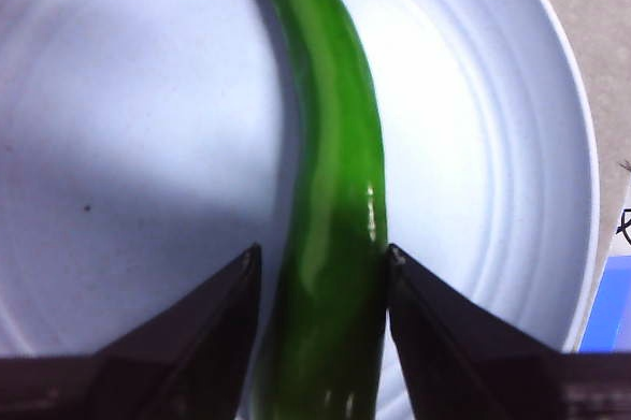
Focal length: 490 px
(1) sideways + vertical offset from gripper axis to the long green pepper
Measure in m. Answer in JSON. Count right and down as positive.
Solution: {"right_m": -0.001, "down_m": 0.013}
